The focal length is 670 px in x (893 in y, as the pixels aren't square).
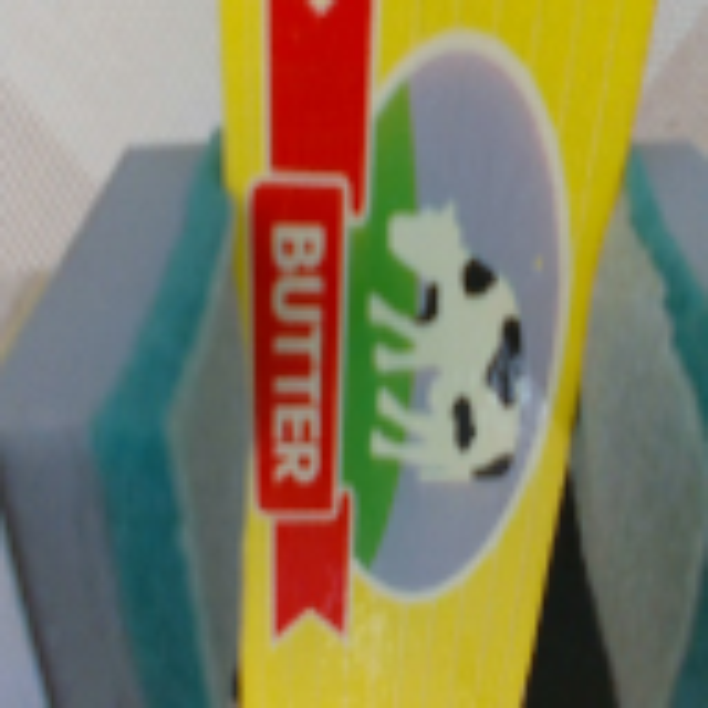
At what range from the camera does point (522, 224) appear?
0.070 m

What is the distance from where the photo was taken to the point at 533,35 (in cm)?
6.3

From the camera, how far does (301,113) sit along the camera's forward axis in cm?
6.5

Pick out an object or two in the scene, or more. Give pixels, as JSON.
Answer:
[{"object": "butter packet", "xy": [417, 306]}]
